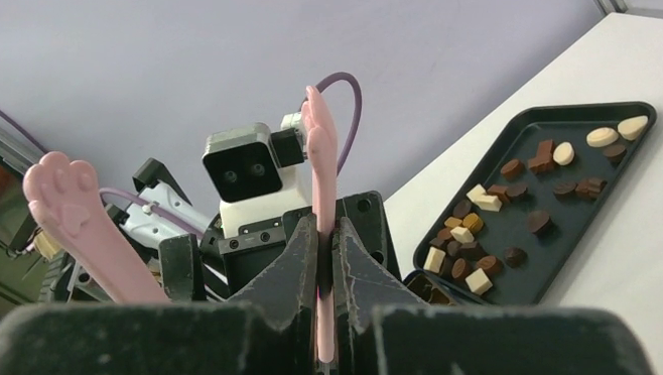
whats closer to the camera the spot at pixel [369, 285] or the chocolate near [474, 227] spot at pixel [369, 285]
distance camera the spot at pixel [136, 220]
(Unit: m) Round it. 0.44
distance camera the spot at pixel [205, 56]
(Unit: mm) 803
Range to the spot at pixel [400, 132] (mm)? 904
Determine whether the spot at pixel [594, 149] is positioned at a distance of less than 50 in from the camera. yes
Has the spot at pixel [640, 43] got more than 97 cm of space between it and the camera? no
